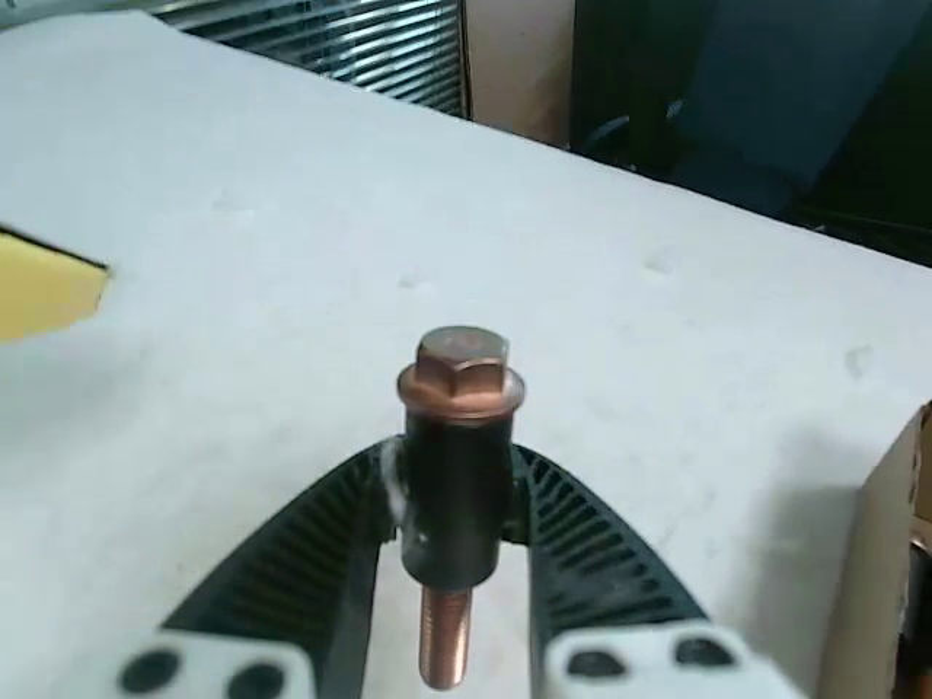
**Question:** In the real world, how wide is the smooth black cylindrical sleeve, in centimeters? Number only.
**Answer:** 1.8

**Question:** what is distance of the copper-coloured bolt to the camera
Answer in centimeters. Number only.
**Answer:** 10.6

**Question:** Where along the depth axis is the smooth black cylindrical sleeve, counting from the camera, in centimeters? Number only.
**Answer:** 11.5

